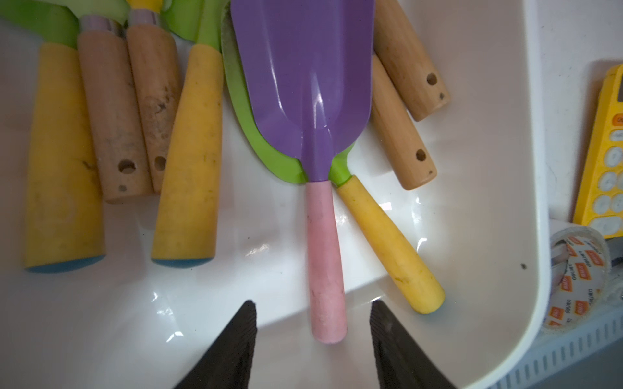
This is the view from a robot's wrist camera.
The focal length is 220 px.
Suppose the wrist-camera picture is spun 180 degrees. Of the pink handle located at (327, 303) or the purple shovel, which ends up closer to the image's bottom?
=> the purple shovel
Sliding the yellow handle located at (412, 276) away from the purple shovel? Push it left or right, as the camera sees it?
=> right
Sweeping across the picture rightward, which of the yellow handle located at (412, 276) or the purple shovel gets touched last?
=> the yellow handle
